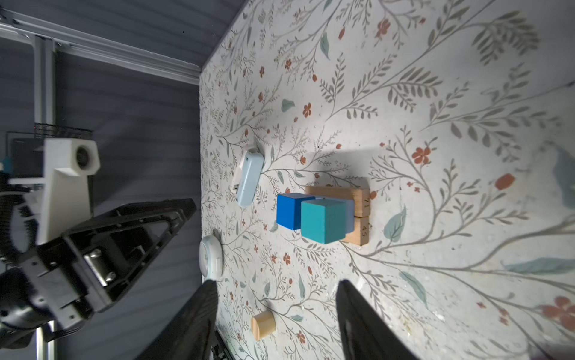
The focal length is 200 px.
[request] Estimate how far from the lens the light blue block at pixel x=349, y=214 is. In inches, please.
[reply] Depth: 7.4 in.
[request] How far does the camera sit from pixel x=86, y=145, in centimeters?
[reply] About 19.2 cm.
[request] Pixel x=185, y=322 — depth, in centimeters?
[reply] Around 6.7 cm.
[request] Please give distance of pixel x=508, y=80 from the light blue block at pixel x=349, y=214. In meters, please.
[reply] Estimated: 0.132 m.
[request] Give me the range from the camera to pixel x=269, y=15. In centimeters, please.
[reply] Roughly 33.0 cm.
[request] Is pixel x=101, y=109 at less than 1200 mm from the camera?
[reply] yep
